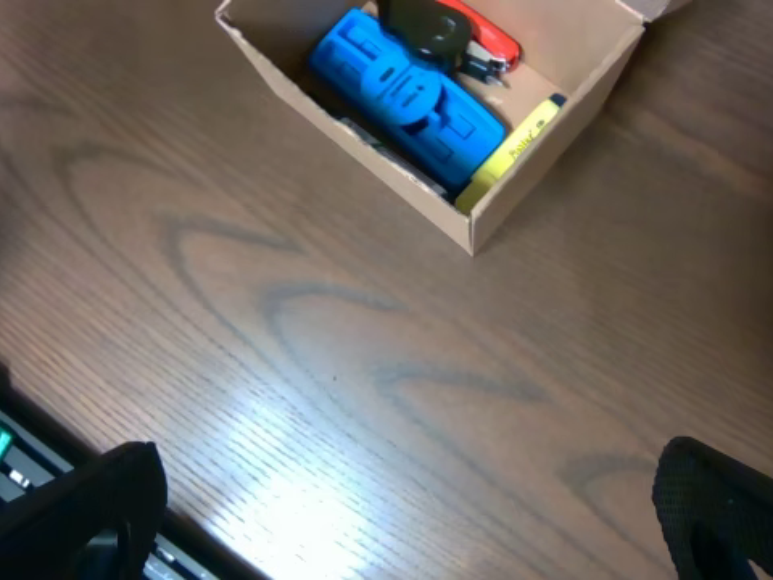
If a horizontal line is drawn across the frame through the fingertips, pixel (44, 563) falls below it.
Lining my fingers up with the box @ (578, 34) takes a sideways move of 10 cm right.
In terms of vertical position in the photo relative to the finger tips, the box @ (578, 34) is further up.
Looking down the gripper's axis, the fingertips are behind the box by 27 cm.
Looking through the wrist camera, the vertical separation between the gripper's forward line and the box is 8 cm up.
